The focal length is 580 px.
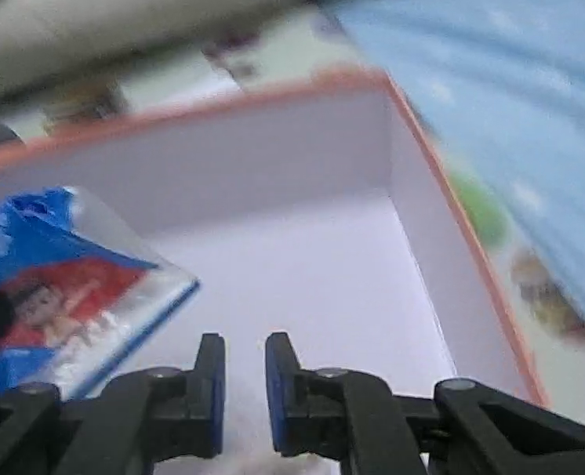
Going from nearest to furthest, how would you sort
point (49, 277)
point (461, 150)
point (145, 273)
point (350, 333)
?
point (49, 277) → point (145, 273) → point (350, 333) → point (461, 150)

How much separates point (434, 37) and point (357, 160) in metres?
0.263

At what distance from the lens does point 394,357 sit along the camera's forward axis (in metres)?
0.374

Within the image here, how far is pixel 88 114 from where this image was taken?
22.74 inches

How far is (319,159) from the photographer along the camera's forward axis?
0.430 meters

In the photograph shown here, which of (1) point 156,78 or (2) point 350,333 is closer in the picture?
(2) point 350,333

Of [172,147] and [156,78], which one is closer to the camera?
[172,147]

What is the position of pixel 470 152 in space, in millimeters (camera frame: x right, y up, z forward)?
(157, 73, 490)

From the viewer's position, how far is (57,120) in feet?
1.887

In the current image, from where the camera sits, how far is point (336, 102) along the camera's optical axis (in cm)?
39.5

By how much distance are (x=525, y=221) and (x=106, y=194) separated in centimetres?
32.4

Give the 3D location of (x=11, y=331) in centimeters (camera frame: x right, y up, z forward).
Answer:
(-10.1, -3.5, 19.2)

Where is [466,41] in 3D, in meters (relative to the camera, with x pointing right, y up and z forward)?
(0.195, 0.212, 0.598)

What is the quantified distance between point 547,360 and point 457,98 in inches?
11.03

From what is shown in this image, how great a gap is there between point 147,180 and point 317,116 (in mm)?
133

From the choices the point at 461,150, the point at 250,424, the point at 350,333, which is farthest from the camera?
the point at 461,150

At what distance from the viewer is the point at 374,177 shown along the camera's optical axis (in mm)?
451

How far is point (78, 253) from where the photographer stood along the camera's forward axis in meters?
0.212

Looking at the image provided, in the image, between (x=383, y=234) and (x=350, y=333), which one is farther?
(x=383, y=234)

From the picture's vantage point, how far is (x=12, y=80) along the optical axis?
561 mm

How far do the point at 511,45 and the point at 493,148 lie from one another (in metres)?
0.171

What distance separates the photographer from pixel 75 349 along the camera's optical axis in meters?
0.203

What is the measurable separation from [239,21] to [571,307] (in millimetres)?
498
